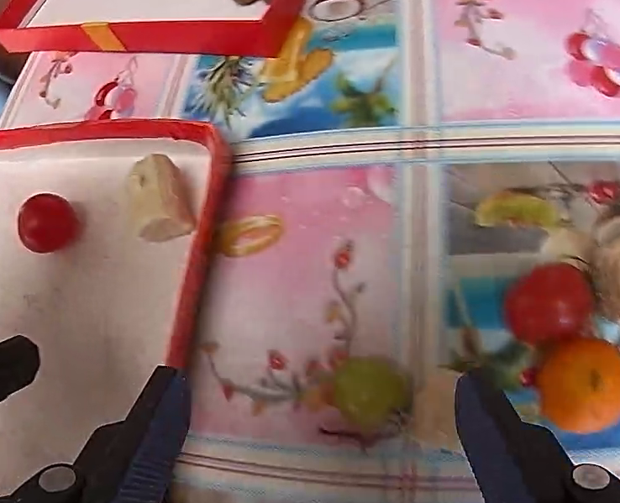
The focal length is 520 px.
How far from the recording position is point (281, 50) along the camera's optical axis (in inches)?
11.29

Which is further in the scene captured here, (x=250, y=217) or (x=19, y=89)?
(x=19, y=89)

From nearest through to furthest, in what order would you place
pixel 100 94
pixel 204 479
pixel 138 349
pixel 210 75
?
pixel 204 479 < pixel 138 349 < pixel 210 75 < pixel 100 94

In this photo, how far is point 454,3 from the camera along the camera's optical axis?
26.7 centimetres

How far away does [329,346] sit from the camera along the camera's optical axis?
0.21 meters

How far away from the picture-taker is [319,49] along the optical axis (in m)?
0.28

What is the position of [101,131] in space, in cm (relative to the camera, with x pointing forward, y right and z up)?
(26.1, -11.4, 6.5)

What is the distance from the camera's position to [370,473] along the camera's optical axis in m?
0.19

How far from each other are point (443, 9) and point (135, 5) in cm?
22.3

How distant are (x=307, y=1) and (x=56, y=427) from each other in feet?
0.94

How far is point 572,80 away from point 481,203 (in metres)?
0.09

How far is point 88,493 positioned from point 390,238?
0.568 feet

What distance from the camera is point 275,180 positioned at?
252 millimetres

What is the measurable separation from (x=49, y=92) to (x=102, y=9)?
0.08m

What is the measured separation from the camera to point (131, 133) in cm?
25.8

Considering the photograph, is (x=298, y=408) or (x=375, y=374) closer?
(x=375, y=374)

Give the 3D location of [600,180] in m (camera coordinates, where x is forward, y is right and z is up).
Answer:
(0.205, 0.131, 0.032)

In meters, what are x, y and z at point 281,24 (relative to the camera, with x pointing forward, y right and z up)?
(0.279, -0.017, 0.131)

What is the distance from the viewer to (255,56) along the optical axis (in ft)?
0.95

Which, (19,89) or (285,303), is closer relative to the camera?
(285,303)

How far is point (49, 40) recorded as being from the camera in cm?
33.1

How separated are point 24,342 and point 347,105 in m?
0.19

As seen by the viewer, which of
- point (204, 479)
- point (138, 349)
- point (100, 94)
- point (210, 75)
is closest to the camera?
point (204, 479)
